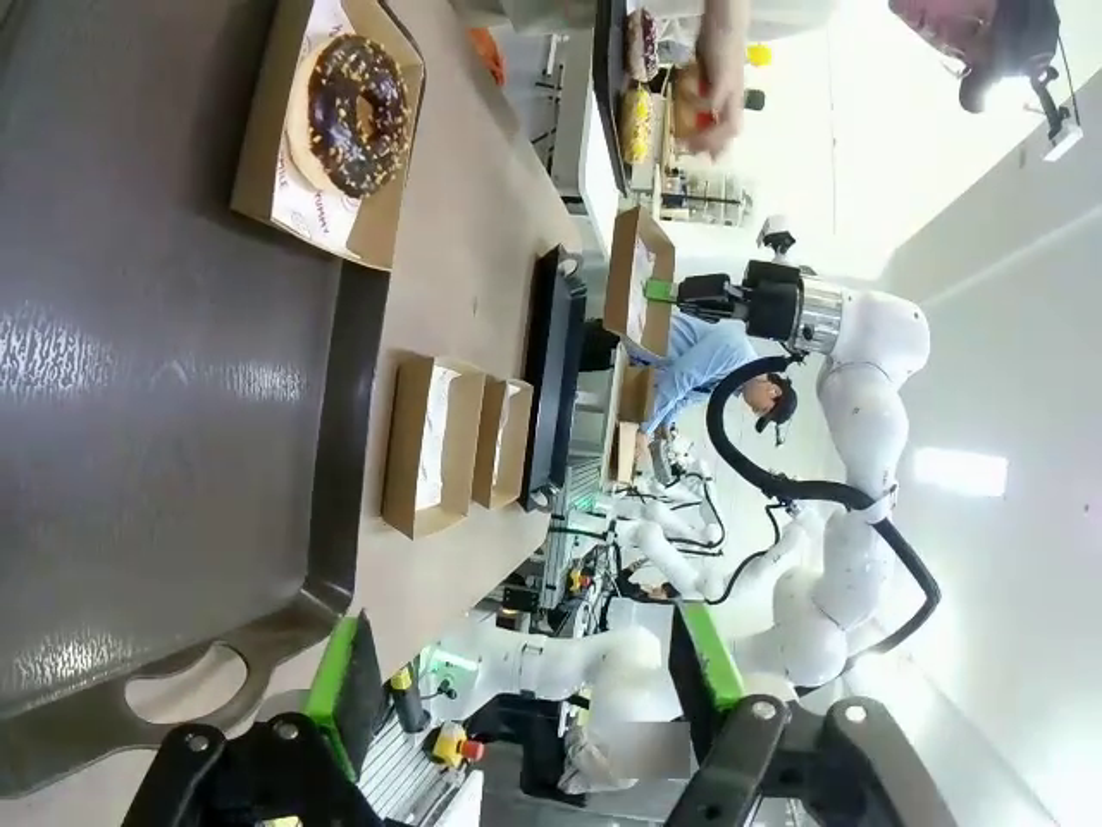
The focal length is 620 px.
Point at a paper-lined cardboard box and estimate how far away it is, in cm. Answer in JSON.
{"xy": [469, 412], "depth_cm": 61.2}
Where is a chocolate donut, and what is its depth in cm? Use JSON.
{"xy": [350, 111], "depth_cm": 29.1}
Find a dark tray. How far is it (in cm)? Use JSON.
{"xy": [190, 352], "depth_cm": 25.7}
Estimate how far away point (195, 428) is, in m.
0.266
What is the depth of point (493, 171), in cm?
66.2
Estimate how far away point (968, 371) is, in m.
2.713
